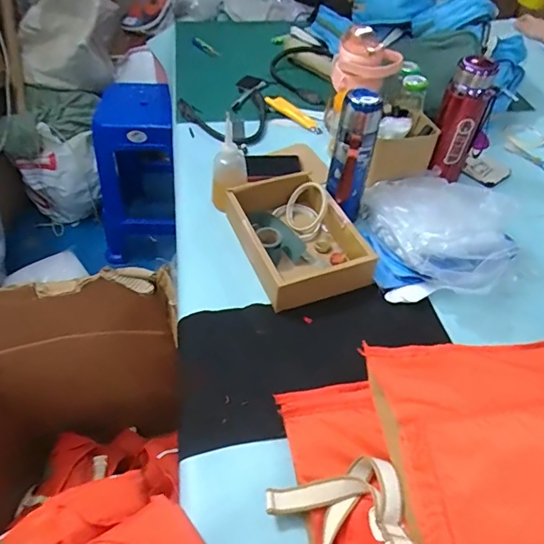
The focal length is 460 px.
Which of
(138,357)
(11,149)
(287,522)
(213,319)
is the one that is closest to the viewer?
(287,522)

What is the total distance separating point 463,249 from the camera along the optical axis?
686 millimetres

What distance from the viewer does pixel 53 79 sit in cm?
149.8

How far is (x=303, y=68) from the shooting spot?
1.164m

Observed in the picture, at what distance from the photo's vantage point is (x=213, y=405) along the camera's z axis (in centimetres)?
72.3

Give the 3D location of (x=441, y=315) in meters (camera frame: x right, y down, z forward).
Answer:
(0.256, 0.065, 0.691)

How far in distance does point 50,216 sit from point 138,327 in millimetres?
932

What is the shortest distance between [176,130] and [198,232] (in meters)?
0.264

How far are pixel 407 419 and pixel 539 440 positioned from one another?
0.116 metres

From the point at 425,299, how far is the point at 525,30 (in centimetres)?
107.5

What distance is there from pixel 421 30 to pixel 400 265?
0.623m

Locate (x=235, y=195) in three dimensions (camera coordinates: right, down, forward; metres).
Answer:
(-0.061, -0.129, 0.770)

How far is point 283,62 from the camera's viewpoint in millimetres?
1153

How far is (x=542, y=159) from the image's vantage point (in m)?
0.964

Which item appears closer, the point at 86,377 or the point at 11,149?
the point at 86,377

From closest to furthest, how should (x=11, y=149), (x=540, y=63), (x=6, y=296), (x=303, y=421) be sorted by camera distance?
(x=303, y=421) → (x=6, y=296) → (x=540, y=63) → (x=11, y=149)

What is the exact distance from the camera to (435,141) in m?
0.836

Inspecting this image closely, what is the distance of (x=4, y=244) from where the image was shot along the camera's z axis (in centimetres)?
137.2

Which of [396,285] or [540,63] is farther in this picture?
[540,63]

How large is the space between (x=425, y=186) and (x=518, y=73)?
1.654 feet

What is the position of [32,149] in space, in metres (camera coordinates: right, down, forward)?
(-0.739, -0.379, 1.408)

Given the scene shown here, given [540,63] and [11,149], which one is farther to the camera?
[11,149]

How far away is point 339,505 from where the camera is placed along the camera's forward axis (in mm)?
475
